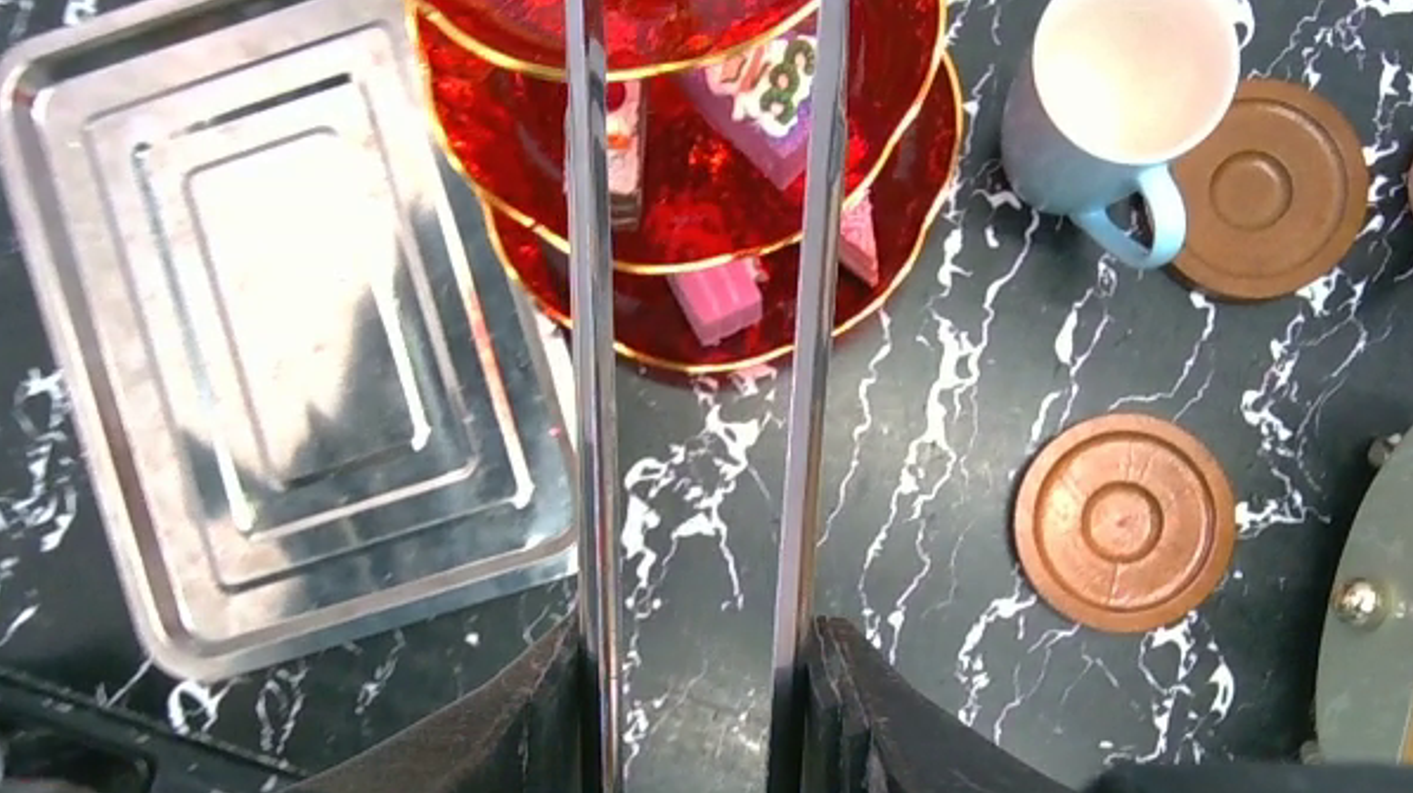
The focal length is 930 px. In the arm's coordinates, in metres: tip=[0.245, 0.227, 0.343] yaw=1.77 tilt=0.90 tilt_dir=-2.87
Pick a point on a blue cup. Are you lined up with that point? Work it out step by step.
Blue cup: pixel (1125, 81)
Where the gripper would land if lowered straight down: (775, 568)
Gap right in the picture ≈ 0.150 m
Gap up in the picture ≈ 0.207 m
Picture right, in the arm's axes = (cos(yaw), sin(yaw)) = (cos(1.77), sin(1.77)) = (-0.198, 0.980)
Picture up, in the arm's axes = (-sin(yaw), cos(yaw)) = (-0.980, -0.198)
Move = gap right · picture right + gap up · picture up = 0.150 · (-0.198, 0.980) + 0.207 · (-0.980, -0.198) = (-0.233, 0.106) m
Target = tip + move = (0.245, 0.227) + (-0.233, 0.106) = (0.012, 0.333) m
Length of the move = √((-0.233)² + 0.106²) = 0.256 m
Lined up (within 0.02 m)? 0.256 ≥ 0.02, so no
